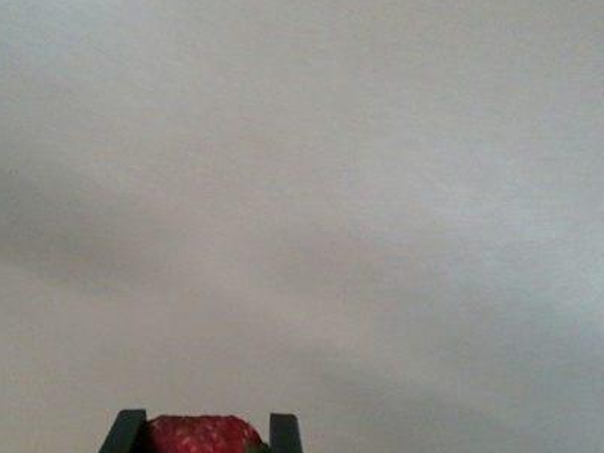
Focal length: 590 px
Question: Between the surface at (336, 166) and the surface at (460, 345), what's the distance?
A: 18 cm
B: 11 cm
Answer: B

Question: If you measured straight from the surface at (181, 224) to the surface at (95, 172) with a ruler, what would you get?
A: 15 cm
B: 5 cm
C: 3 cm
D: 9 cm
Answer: B

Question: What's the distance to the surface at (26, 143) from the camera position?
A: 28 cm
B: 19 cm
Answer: A

